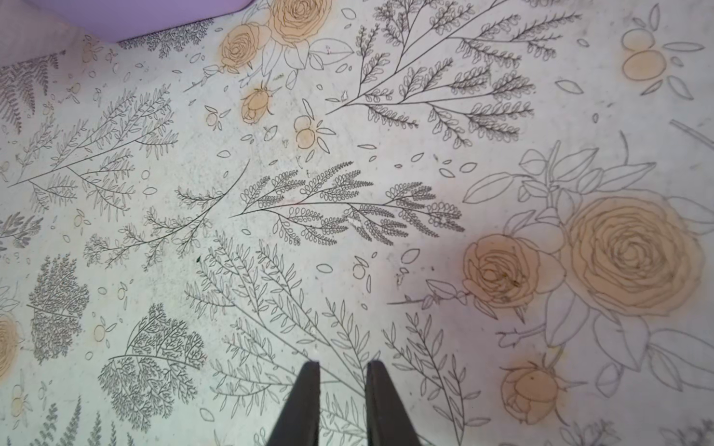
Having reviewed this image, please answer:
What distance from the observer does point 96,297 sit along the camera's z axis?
194 mm

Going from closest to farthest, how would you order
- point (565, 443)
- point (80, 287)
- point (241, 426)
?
1. point (565, 443)
2. point (241, 426)
3. point (80, 287)

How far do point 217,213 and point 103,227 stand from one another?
0.293 feet

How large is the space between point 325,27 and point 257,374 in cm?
16.7

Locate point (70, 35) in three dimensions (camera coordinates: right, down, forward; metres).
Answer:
(-0.227, -0.138, 0.236)

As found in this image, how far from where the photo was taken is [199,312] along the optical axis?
0.170 metres

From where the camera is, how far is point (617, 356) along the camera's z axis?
0.116 metres

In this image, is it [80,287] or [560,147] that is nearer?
[560,147]

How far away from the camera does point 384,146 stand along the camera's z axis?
0.486 ft

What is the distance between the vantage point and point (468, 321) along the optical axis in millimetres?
131

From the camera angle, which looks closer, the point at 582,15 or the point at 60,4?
the point at 582,15

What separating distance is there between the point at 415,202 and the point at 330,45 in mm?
90

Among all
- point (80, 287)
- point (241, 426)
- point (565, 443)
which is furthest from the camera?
point (80, 287)

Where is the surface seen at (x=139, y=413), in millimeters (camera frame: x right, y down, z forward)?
(-116, 94, 174)

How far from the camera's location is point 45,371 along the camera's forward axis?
20.1 cm

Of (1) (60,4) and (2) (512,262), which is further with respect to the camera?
(1) (60,4)

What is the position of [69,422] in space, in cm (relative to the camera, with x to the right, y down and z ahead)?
(-16.7, 10.8, 18.9)

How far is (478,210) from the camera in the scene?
0.438ft

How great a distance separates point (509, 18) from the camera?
0.137 m

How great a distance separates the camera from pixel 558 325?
0.400 ft

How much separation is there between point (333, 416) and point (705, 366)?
0.128m

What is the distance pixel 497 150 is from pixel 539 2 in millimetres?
63

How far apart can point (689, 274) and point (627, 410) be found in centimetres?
4.6
